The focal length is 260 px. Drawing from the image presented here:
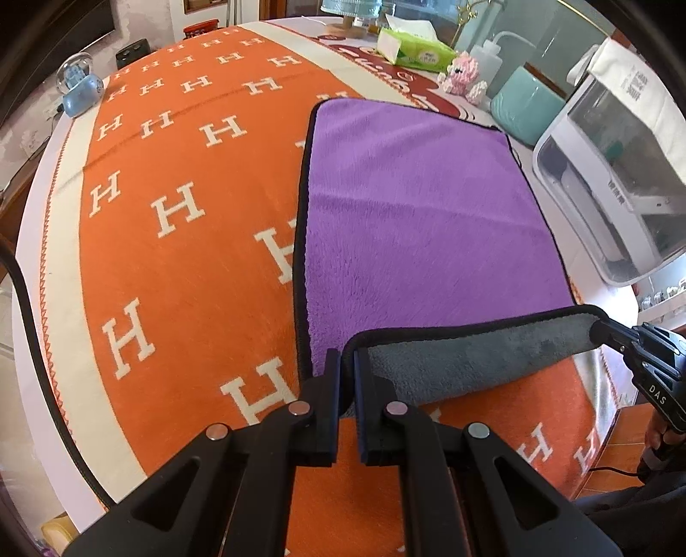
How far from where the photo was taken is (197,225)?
18.4cm

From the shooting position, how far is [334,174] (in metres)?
0.212

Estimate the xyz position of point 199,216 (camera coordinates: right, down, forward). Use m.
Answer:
(-0.116, -0.061, 0.187)

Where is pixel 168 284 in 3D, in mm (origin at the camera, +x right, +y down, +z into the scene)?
(-128, -4, 165)

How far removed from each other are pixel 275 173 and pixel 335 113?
0.113 m

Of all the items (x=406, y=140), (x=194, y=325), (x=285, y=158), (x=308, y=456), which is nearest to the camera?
(x=308, y=456)

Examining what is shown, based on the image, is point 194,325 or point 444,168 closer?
point 194,325

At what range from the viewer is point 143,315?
154 mm

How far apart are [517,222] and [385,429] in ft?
0.880

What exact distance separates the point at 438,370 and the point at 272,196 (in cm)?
17.8

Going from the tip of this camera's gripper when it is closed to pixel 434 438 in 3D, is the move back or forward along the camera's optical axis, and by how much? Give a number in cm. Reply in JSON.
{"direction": "back", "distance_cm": 7.2}

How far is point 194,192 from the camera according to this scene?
0.195 metres

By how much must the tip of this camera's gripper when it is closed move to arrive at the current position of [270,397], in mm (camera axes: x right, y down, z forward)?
(-44, 33, 22)

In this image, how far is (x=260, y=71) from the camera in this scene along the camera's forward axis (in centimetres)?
28.3

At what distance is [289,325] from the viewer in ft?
0.559

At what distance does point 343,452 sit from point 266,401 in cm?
5.9

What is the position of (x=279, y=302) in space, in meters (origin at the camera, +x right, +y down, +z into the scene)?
(-0.042, 0.008, 0.174)

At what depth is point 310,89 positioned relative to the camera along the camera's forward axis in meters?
0.271

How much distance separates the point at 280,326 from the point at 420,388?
0.095 metres

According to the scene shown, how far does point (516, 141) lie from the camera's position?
1.052 ft

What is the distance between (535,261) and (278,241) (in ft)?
0.820

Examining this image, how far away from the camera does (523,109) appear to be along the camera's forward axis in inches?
10.58

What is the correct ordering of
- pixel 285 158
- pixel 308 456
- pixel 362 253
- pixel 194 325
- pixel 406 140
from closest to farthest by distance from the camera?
pixel 308 456, pixel 194 325, pixel 362 253, pixel 285 158, pixel 406 140

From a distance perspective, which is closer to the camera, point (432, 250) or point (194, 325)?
point (194, 325)

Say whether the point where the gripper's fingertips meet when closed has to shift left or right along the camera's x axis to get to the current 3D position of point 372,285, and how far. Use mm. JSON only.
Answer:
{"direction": "right", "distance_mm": 22}

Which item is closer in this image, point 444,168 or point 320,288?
point 320,288

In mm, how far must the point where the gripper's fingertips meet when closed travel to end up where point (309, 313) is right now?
48
